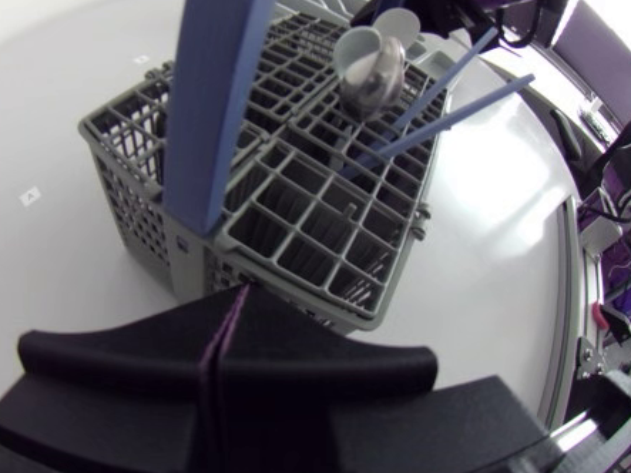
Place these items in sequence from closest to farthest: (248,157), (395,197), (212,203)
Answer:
1. (212,203)
2. (248,157)
3. (395,197)

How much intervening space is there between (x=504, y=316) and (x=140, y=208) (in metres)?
0.336

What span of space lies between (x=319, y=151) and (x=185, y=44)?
0.325ft

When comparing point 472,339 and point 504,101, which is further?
point 504,101

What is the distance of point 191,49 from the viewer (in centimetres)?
6.8

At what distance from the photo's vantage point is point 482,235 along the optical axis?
0.336m

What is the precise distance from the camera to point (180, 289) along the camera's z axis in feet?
0.548

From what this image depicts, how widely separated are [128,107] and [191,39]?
101mm

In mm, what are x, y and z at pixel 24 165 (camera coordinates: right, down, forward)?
(-262, -59, 200)

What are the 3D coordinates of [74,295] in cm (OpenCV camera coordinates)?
(-16.1, 4.6, 17.4)

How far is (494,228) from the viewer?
351 millimetres

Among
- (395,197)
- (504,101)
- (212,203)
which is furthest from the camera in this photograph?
(504,101)

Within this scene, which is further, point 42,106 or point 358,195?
point 42,106

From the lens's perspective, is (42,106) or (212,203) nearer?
(212,203)

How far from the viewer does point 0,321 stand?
13.9cm

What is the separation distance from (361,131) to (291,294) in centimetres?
9.9

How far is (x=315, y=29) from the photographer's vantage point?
21.6 cm

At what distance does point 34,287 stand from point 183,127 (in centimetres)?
18.9

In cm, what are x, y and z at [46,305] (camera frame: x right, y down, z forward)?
(-18.1, 5.4, 16.2)

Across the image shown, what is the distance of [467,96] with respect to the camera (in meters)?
0.542

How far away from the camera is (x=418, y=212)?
0.503ft

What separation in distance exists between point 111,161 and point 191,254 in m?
0.058

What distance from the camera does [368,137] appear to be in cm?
17.2
